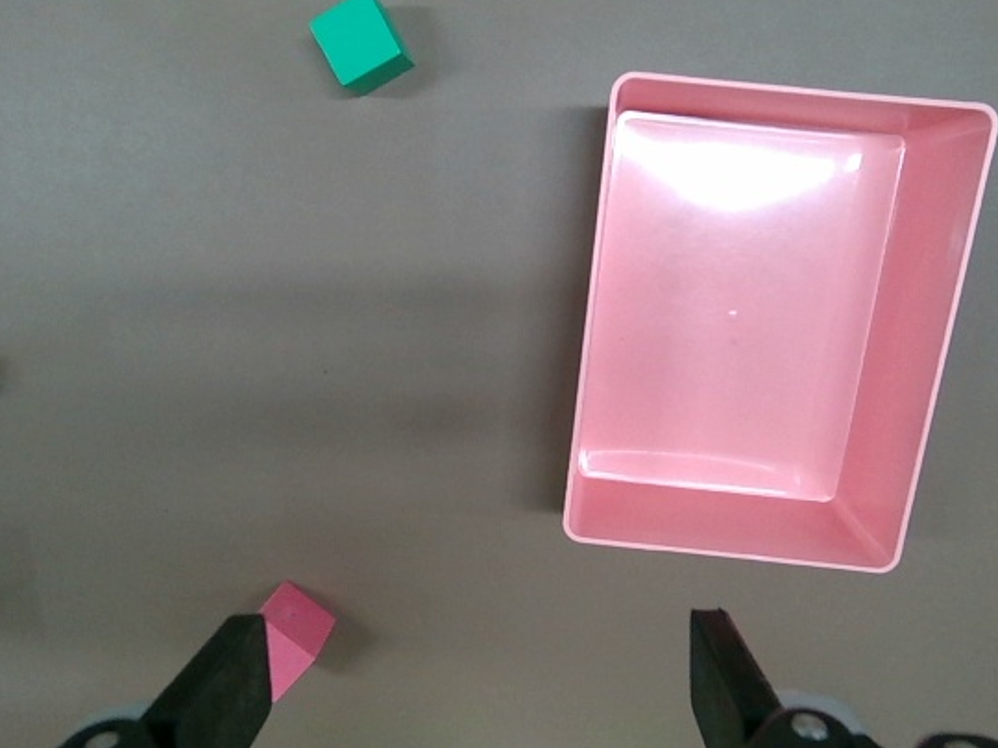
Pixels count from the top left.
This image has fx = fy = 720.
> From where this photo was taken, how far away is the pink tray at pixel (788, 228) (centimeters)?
55.5 centimeters
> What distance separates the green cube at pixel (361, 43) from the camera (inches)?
19.5 inches
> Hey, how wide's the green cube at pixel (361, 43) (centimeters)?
5.1 centimeters
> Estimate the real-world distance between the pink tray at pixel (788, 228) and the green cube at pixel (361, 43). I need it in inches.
13.6 inches
